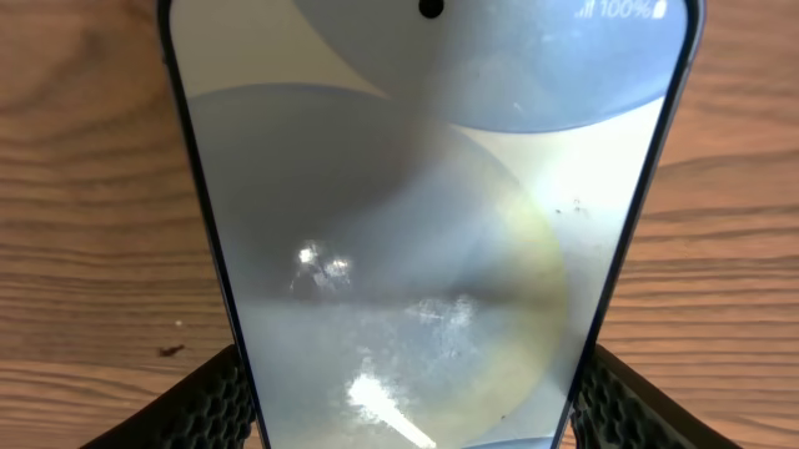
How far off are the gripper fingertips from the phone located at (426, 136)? 2 in
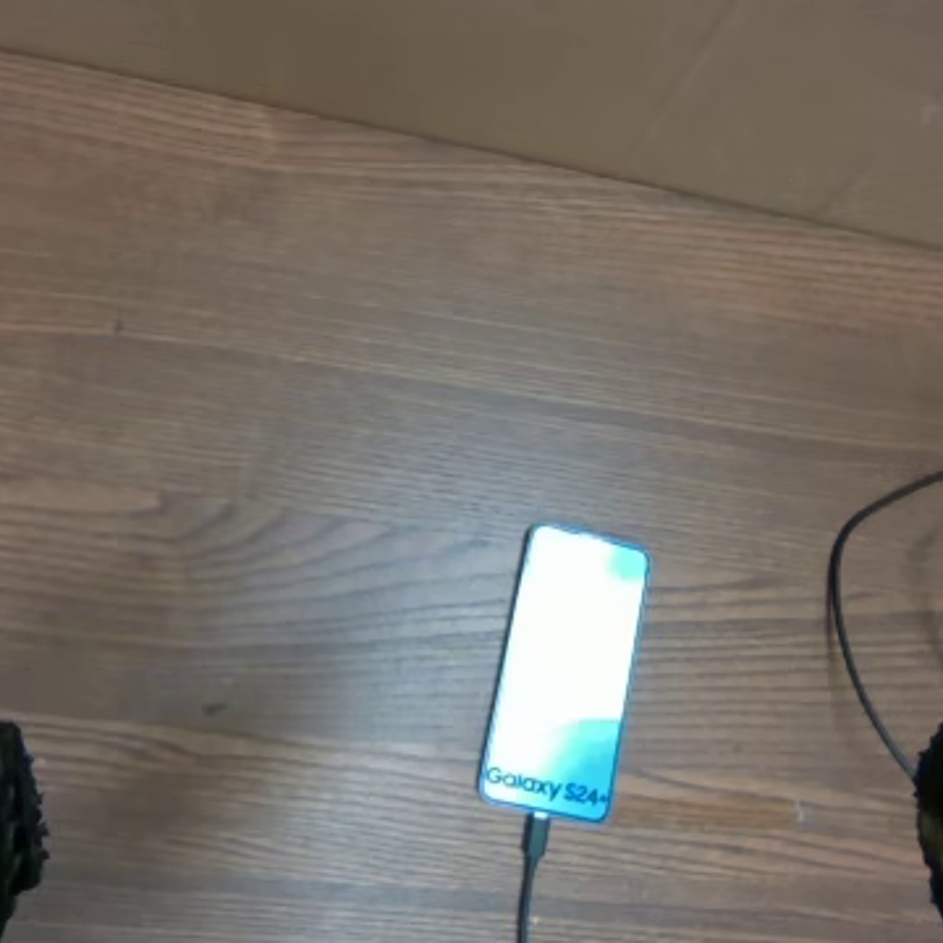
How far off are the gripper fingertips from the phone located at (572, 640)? 16 in
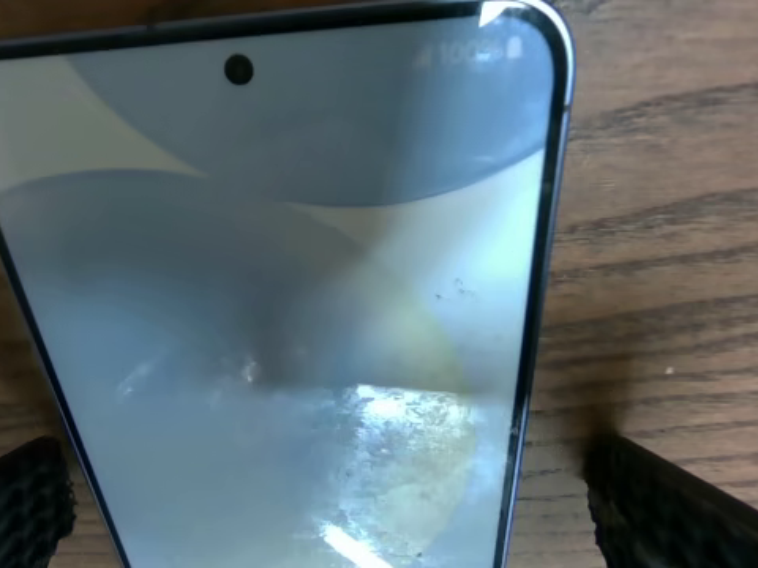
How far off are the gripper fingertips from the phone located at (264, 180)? 2 in
